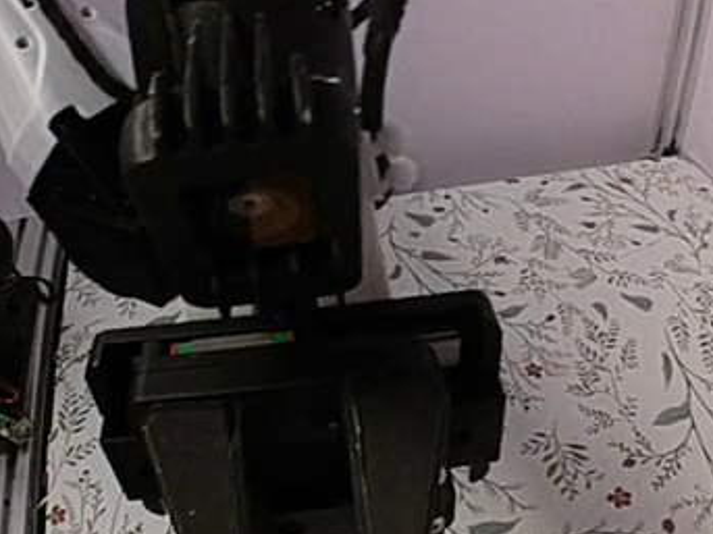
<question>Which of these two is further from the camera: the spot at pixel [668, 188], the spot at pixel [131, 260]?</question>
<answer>the spot at pixel [668, 188]</answer>
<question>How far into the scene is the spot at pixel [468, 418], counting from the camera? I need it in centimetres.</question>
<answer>about 17.3 centimetres</answer>
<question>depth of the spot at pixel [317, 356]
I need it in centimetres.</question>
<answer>about 15.4 centimetres</answer>
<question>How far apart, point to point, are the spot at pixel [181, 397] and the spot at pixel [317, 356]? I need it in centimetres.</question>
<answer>about 3.1 centimetres</answer>
